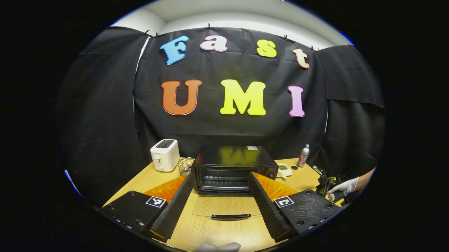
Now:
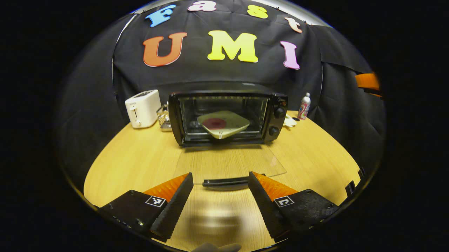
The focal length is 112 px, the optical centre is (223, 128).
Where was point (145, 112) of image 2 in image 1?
[168, 161]
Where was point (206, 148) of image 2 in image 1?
[216, 195]
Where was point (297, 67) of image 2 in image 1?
[302, 114]
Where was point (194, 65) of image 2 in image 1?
[208, 118]
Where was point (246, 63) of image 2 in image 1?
[255, 116]
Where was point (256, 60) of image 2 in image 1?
[264, 113]
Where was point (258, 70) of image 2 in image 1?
[265, 122]
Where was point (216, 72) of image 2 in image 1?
[227, 127]
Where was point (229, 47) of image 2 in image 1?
[239, 100]
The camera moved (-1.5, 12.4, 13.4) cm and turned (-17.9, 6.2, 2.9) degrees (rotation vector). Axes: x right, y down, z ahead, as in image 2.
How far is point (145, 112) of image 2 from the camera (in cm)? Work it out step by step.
Match in image 1: (168, 161)
Lens distortion: too large to triangulate
Depth by eye ~ 38.1 cm
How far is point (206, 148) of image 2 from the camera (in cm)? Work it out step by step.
Match in image 1: (216, 195)
Lens distortion: too large to triangulate
Depth by eye ~ 33.0 cm
